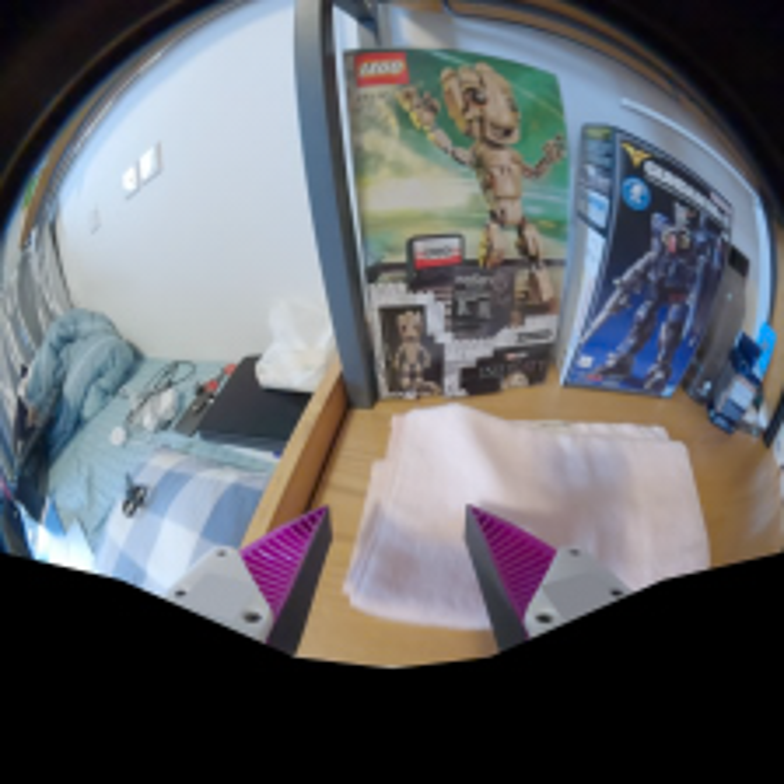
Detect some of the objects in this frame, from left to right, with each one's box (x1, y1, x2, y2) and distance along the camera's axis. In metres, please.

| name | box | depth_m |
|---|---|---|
| blue plaid pillow | [94, 448, 270, 595] | 0.273 |
| black laptop | [200, 357, 312, 452] | 0.495 |
| white plastic bag | [256, 301, 332, 392] | 0.501 |
| white folded cloth | [343, 402, 710, 630] | 0.207 |

